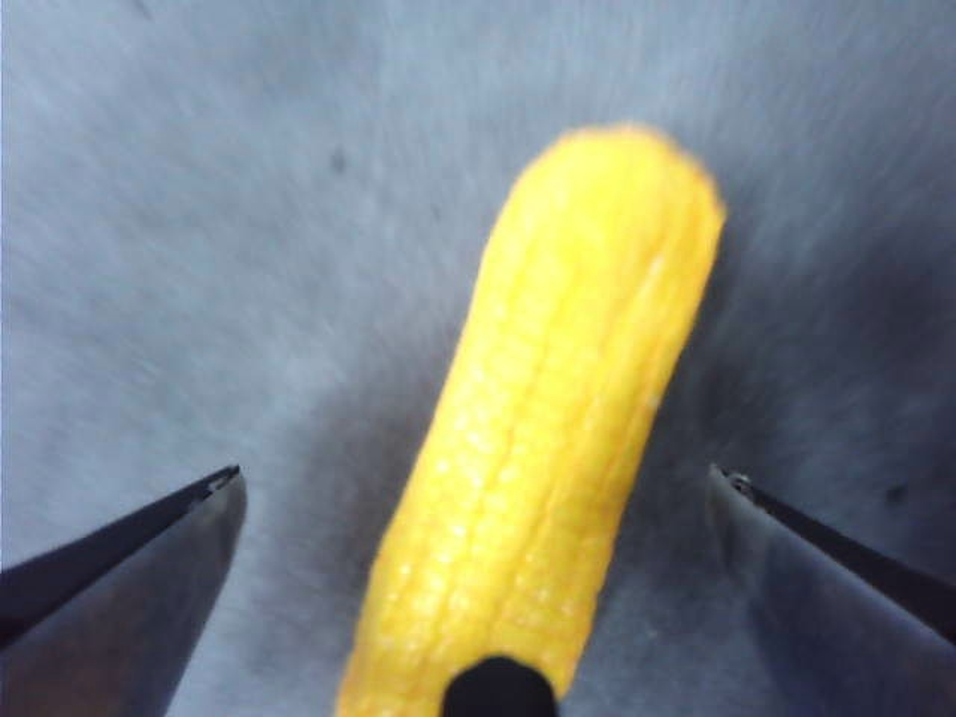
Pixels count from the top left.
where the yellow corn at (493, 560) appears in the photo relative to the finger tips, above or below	below
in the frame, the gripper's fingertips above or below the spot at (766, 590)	above
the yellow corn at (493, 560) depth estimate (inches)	4
